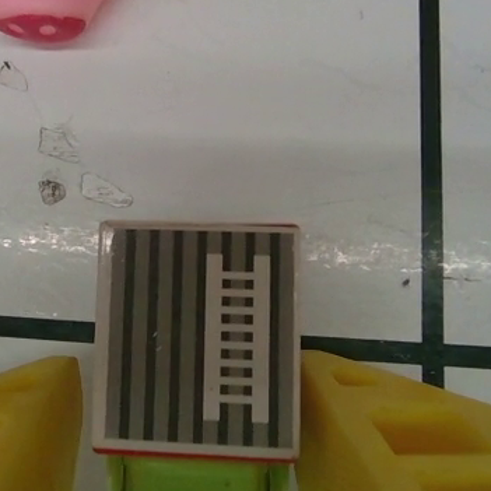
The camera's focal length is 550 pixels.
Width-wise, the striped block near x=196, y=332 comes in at 2.5 cm.
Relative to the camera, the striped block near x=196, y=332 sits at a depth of 6.9 cm.
